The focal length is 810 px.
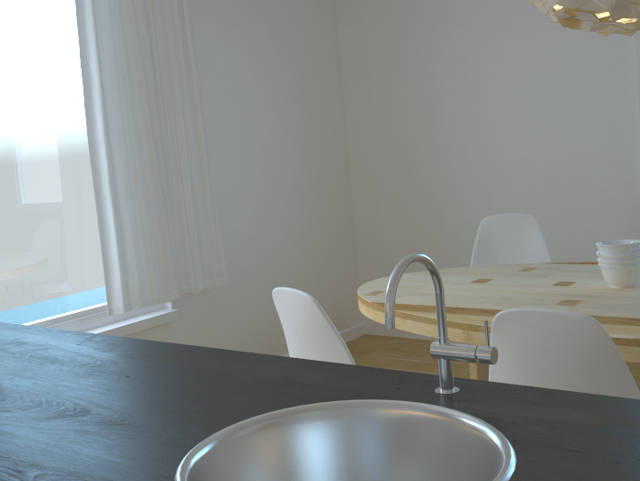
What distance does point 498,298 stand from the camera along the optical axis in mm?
2875

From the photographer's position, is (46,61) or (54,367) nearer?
(54,367)

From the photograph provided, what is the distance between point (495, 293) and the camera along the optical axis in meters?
2.97

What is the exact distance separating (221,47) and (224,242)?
1083 millimetres

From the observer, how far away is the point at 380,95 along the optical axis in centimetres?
521

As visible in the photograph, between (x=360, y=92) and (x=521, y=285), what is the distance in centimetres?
253

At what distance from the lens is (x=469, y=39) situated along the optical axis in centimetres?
479

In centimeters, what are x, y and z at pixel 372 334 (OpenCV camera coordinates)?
(36, 63, 553)

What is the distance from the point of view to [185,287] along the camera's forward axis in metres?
4.12

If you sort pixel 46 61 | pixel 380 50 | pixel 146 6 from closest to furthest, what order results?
pixel 46 61 → pixel 146 6 → pixel 380 50

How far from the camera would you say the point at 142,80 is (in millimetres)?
3863

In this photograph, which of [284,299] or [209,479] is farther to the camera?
[284,299]

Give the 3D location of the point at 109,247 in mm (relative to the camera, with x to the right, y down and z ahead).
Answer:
(-985, 32, 3771)

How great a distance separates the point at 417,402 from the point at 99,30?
3.09 metres

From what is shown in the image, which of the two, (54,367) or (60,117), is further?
(60,117)

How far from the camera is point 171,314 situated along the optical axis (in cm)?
410

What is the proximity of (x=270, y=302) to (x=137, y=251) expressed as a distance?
45.2 inches

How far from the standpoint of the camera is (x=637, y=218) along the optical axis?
438 centimetres

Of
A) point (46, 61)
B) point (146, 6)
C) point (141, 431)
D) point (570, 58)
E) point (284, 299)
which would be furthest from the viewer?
point (570, 58)

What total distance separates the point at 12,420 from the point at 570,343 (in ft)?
4.01

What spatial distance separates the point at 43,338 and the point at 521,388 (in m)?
1.10

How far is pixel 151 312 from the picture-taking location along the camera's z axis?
412 cm

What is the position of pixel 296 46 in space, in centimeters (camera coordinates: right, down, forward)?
(-14, -120, 498)
